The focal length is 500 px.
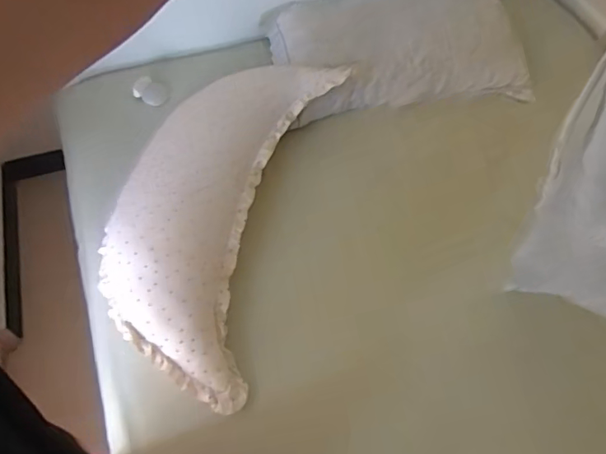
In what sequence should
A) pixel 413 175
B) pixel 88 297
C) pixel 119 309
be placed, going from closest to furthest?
pixel 119 309
pixel 88 297
pixel 413 175

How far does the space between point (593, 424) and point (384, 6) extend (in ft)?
3.498

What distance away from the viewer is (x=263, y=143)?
3.625ft

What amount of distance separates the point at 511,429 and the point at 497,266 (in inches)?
15.71

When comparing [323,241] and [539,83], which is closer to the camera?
[323,241]

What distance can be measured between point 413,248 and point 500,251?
0.198m

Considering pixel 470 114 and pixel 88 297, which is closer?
pixel 88 297

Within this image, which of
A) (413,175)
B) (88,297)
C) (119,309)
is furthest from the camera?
(413,175)

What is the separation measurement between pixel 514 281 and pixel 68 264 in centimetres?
144.6

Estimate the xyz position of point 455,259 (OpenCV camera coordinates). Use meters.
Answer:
(0.350, 0.075, 1.154)

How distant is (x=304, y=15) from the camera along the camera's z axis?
1.366 meters

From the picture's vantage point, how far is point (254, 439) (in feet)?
2.816

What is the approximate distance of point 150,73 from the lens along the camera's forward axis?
137.5 cm

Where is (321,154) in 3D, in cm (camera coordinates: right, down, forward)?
(4.6, -17.9, 123.7)

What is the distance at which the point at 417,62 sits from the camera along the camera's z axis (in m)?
1.339

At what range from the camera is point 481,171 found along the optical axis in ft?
4.191

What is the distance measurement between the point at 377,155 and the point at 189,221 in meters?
0.555

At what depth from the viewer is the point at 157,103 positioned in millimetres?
1305

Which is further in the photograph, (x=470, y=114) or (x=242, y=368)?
(x=470, y=114)

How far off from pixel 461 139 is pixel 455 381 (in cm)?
68.3

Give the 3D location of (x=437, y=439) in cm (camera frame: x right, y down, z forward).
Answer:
(21.9, 34.7, 81.9)

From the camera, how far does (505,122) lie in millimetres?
1291

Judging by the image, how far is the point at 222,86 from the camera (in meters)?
1.143
